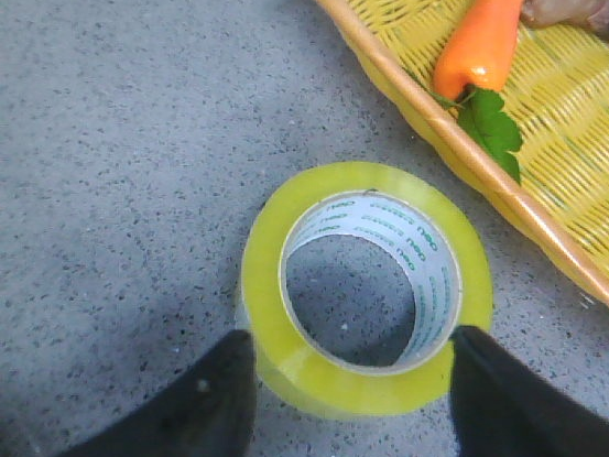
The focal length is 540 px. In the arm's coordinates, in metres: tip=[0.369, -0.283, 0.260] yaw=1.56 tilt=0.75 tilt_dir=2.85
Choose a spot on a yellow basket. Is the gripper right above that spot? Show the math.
Yellow basket: pixel (608, 198)
Spot straight below the gripper: (262, 416)
Error right in the image ≈ 0.195 m
Error up in the image ≈ 0.130 m
Image right, in the arm's axes = (cos(yaw), sin(yaw)) = (cos(1.56), sin(1.56)) = (0.011, 1.000)
Image up, in the arm's axes = (-sin(yaw), cos(yaw)) = (-1.000, 0.011)
Move = error right × image right + error up × image up = 0.195 × (0.011, 1.000) + 0.130 × (-1.000, 0.011) = (-0.128, 0.196) m
Target = tip + move = (0.369, -0.283) + (-0.128, 0.196) = (0.241, -0.087) m
Distance to move = √((-0.128)² + 0.196²) = 0.234 m
Lined up (within 0.02 m)? 0.234 ≥ 0.02, so no
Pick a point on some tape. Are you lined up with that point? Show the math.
Tape: pixel (372, 202)
Spot straight below the gripper: (262, 416)
Error right in the image ≈ 0.038 m
Error up in the image ≈ 0.093 m
Image right, in the arm's axes = (cos(yaw), sin(yaw)) = (cos(1.56), sin(1.56)) = (0.011, 1.000)
Image up, in the arm's axes = (-sin(yaw), cos(yaw)) = (-1.000, 0.011)
Move = error right × image right + error up × image up = 0.038 × (0.011, 1.000) + 0.093 × (-1.000, 0.011) = (-0.093, 0.039) m
Target = tip + move = (0.369, -0.283) + (-0.093, 0.039) = (0.276, -0.244) m
Distance to move = √((-0.093)² + 0.039²) = 0.101 m
Lined up (within 0.02 m)? 0.101 ≥ 0.02, so no
